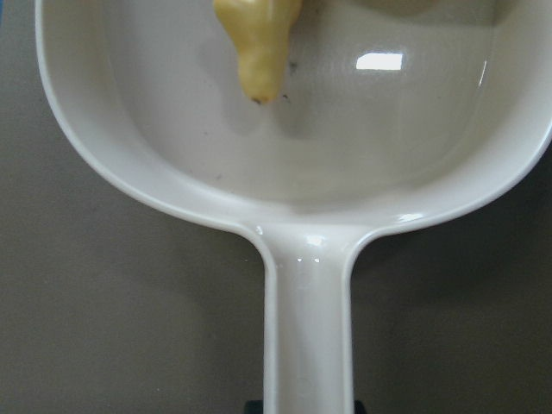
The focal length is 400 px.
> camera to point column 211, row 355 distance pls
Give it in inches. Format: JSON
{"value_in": 8.3}
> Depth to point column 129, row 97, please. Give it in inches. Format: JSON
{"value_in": 7.9}
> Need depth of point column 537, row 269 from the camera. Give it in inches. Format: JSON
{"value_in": 8.2}
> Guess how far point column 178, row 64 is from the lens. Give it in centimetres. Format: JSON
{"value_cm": 20.3}
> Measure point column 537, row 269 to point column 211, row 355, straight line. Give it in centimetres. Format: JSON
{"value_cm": 17.6}
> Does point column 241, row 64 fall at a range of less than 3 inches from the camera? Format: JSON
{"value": false}
